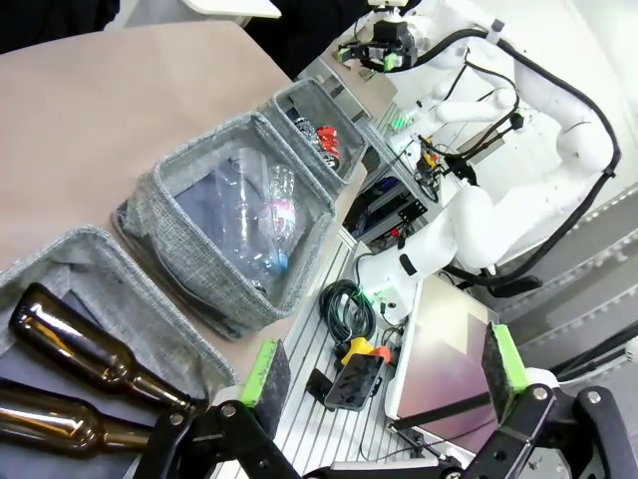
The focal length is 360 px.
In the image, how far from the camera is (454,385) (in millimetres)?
901

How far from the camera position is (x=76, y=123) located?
1.266ft

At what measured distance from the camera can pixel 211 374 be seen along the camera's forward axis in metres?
0.342

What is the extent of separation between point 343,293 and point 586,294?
112.87 inches

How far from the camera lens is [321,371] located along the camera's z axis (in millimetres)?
709

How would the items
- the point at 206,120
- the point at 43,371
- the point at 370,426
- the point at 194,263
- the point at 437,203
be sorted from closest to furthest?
1. the point at 43,371
2. the point at 194,263
3. the point at 206,120
4. the point at 370,426
5. the point at 437,203

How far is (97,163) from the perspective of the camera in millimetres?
392

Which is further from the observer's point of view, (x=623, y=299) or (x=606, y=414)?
(x=623, y=299)

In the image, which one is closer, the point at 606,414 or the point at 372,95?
the point at 606,414

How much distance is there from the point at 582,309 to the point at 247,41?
314.8 centimetres

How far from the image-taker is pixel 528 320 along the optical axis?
2.893 m

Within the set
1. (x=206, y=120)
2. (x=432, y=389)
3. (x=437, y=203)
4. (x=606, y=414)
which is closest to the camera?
(x=606, y=414)

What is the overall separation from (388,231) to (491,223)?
1.399 meters

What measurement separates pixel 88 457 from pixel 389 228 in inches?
76.13

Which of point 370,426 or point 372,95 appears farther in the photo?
point 372,95

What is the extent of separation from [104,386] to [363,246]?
0.860 m

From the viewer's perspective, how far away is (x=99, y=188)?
0.381m

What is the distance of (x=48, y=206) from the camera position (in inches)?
12.58

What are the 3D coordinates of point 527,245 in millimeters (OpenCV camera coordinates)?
(2092, 8, 3215)

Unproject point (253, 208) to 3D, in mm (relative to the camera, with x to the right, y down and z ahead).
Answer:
(-102, -58, 555)

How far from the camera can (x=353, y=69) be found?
6.476 ft

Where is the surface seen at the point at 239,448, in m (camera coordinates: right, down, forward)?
(-0.020, 0.051, 0.080)

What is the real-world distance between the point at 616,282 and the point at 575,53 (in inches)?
78.06
